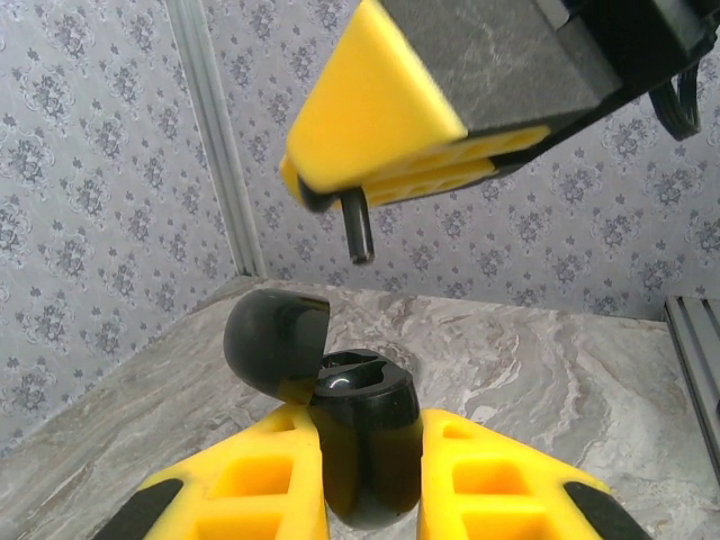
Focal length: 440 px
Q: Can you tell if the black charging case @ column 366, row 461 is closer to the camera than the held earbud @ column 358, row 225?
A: Yep.
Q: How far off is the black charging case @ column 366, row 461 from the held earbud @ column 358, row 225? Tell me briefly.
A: Roughly 5.4 cm in a straight line.
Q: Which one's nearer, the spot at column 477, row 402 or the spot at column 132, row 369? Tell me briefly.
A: The spot at column 477, row 402, it seems.
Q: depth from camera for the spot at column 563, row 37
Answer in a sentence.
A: It's roughly 10.3 cm from the lens.
